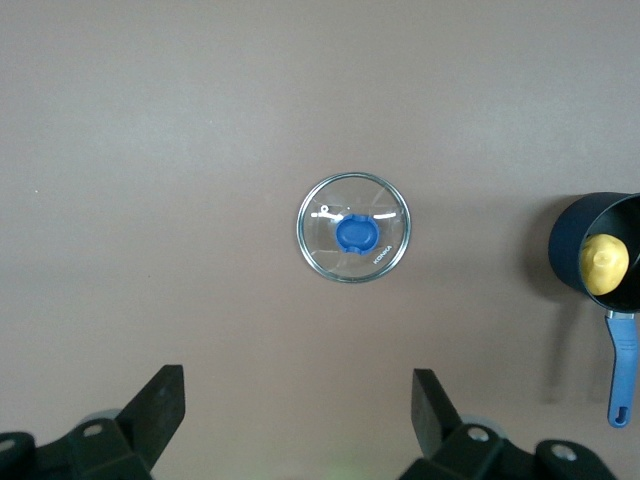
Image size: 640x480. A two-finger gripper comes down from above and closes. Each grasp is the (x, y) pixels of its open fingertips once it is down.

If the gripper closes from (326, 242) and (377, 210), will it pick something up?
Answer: Yes

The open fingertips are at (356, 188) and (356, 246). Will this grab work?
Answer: No

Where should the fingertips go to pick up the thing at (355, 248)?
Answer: [[331, 245], [379, 218]]

